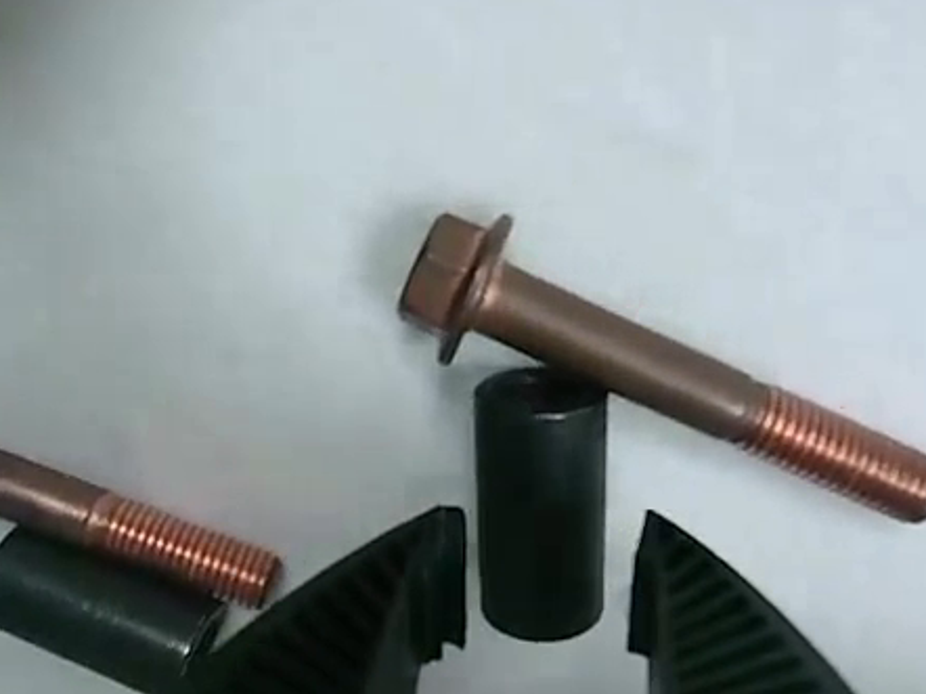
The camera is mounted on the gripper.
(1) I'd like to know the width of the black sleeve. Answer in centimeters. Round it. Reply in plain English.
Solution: To grasp the black sleeve, the gripper must open about 2 centimeters.
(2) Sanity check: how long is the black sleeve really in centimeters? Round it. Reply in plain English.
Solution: Taking its longest dimension, the black sleeve measures about 4 centimeters.
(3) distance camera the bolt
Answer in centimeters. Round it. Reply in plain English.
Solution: Seen from the camera, the bolt lies at a depth of 12 centimeters.
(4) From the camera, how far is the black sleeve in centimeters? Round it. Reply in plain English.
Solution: The black sleeve lies at roughly 13 centimeters from the camera.
